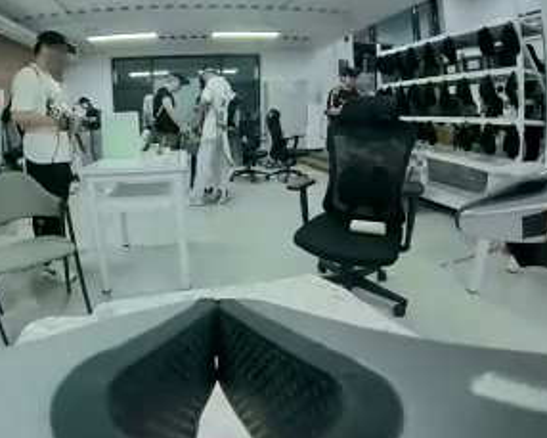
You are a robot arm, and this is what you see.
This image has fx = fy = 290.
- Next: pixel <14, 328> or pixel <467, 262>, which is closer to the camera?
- Going with pixel <14, 328>.
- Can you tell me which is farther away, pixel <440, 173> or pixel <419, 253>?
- That's pixel <440, 173>.
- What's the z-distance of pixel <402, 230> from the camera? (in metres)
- I'd say 1.58 m.
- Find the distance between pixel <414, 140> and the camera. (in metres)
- Approximately 1.53 m.
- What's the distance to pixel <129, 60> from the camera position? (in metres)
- Its depth is about 4.15 m.
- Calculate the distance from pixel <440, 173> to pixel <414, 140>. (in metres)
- I'd say 2.54 m.
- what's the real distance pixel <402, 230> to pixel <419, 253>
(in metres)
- My estimate is 0.89 m.
